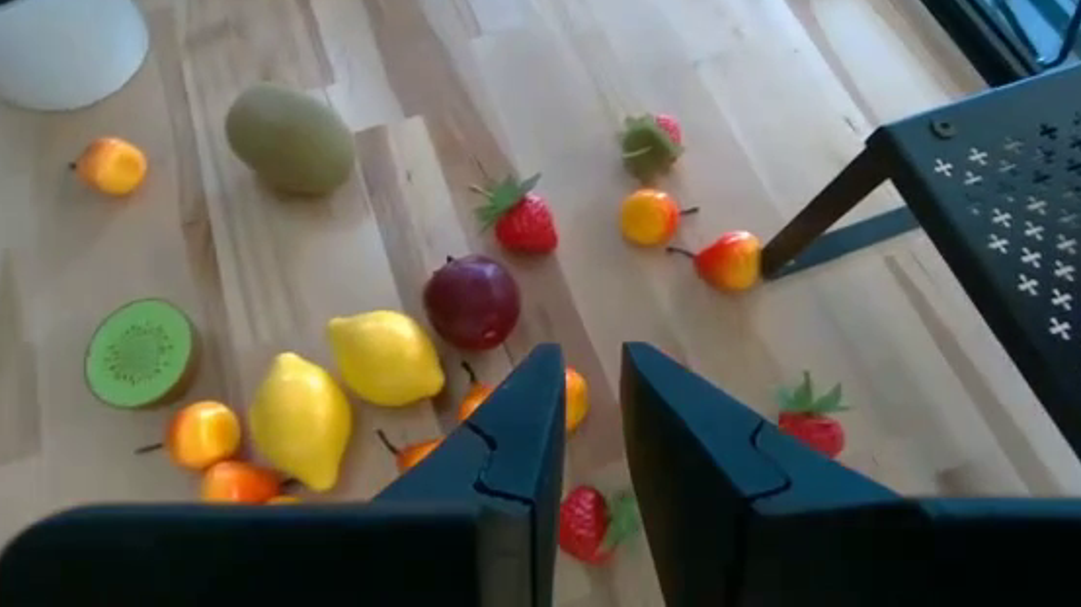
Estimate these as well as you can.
**Question:** Which half of the photo should I crop off to keep the halved kiwi at (141, 352), right or left?
**Answer:** right

**Question:** If you faced the camera, which of your ears, right or left, would be nearer to the whole brown kiwi at (291, 137)?
**Answer:** right

**Question:** In a swap of the whole brown kiwi at (291, 137) and the dark-red plum, is the dark-red plum's trip across the image toward the left or right?
**Answer:** left

**Question:** Suppose the image is rotated 180 degrees. Which of the whole brown kiwi at (291, 137) or the halved kiwi at (141, 352) would end up nearer the top edge?
**Answer:** the halved kiwi

**Question:** Measured horizontally, which side edge of the photo is a shorter distance from the halved kiwi at (141, 352): left or right?
**Answer:** left

**Question:** Between the white pot at (34, 6) and the image centre, which has the larger pixel x-coordinate, the centre or the object?
**Answer:** the centre

